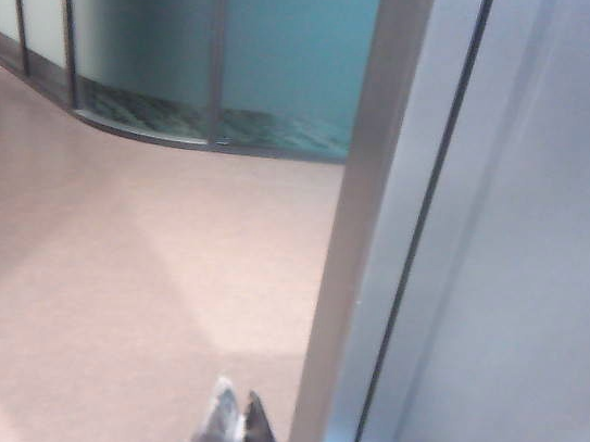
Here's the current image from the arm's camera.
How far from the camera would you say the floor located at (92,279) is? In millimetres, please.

The camera is 1317 mm from the floor located at (92,279).

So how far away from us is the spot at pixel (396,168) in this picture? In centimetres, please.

Roughly 25.8 cm from the viewpoint.

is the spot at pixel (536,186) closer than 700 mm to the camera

Yes

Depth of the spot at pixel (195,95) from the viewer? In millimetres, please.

About 2124 mm.

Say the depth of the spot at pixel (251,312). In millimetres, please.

1304 mm from the camera.

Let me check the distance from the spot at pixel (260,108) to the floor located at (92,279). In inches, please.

Looks like 45.4 in.

